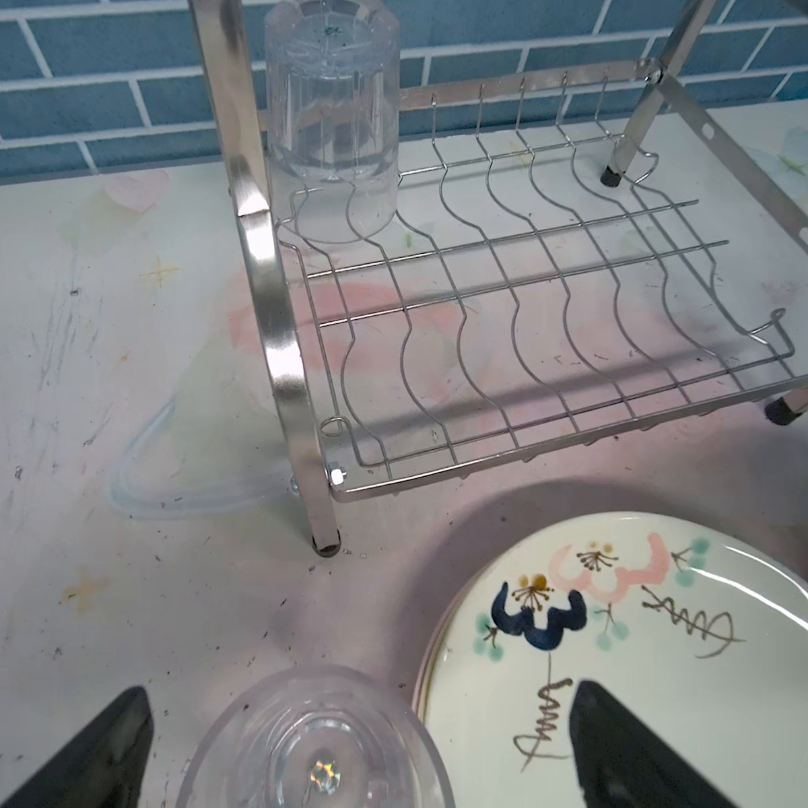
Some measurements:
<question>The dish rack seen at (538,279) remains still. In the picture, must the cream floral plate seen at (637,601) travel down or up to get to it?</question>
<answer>Up.</answer>
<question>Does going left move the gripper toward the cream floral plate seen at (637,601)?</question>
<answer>No.</answer>
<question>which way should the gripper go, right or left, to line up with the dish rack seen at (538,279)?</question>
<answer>Right.</answer>
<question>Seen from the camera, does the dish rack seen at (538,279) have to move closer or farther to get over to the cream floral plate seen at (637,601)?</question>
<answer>Closer.</answer>
